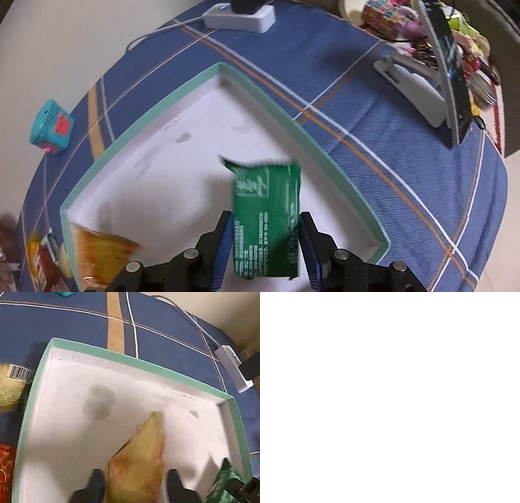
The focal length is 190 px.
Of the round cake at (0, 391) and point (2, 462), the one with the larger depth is the round cake at (0, 391).
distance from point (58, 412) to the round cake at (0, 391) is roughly 0.062 m
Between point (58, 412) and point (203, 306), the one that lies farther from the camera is point (203, 306).
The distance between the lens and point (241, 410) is 0.349 m.
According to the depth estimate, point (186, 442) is 0.233 m from the camera.
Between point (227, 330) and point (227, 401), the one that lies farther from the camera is point (227, 330).
